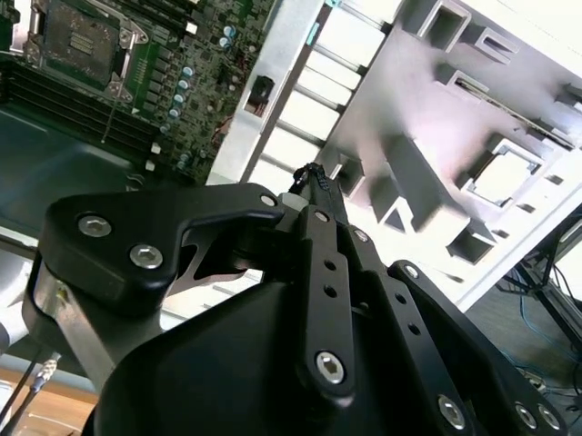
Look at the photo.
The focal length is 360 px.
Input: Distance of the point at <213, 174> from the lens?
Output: about 204 mm
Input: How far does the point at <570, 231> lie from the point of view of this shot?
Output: about 1117 mm
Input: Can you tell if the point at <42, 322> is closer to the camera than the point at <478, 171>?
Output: yes
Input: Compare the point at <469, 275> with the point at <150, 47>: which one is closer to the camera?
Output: the point at <150, 47>
